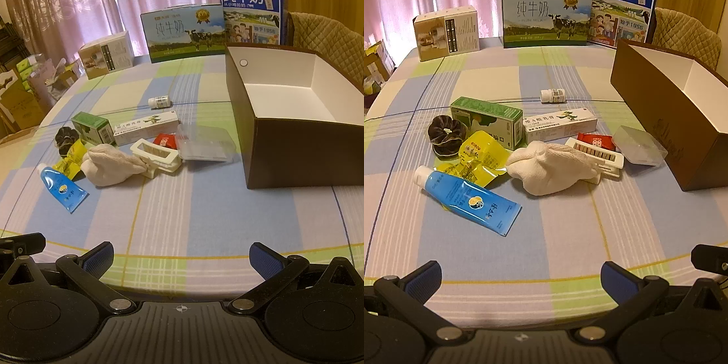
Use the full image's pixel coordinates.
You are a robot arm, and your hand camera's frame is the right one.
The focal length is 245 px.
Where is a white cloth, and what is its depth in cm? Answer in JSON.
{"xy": [551, 168], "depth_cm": 27.2}
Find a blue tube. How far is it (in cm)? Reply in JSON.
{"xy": [471, 199], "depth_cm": 28.7}
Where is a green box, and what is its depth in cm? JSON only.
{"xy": [488, 119], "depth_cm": 33.4}
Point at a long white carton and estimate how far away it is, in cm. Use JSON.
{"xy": [559, 125], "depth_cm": 35.9}
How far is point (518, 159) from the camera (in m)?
0.286
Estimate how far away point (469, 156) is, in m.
0.315
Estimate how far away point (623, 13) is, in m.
0.545
